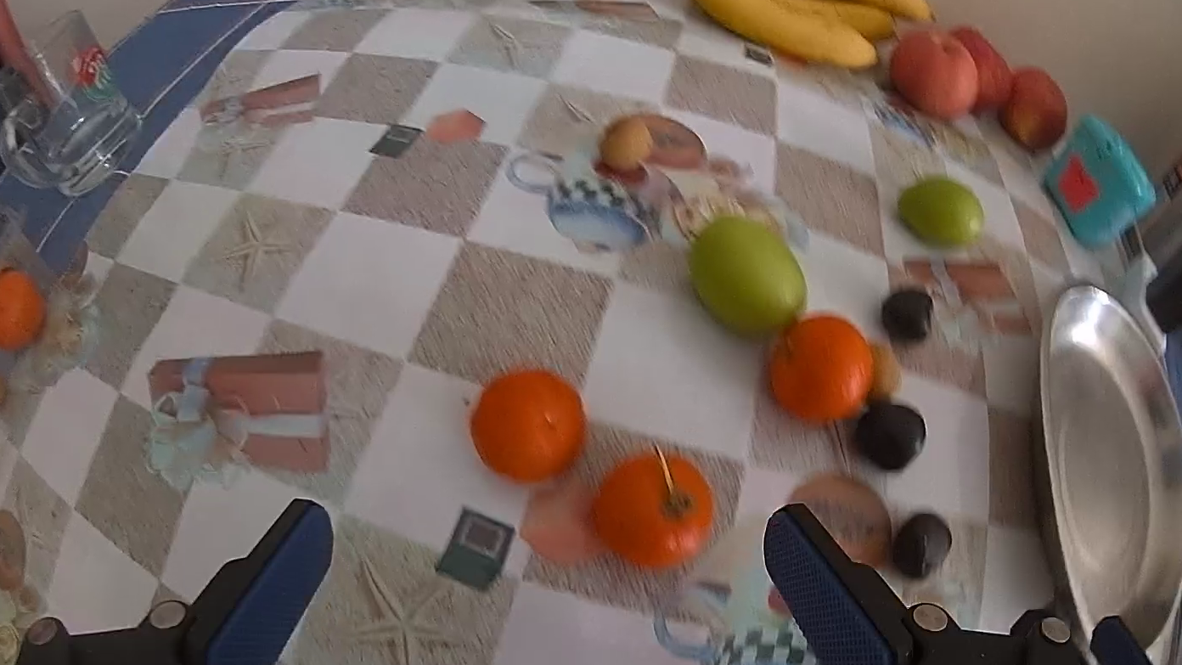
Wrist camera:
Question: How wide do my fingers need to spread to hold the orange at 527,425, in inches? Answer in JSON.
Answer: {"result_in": 1.4}

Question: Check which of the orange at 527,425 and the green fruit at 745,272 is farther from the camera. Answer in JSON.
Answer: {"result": "green fruit"}

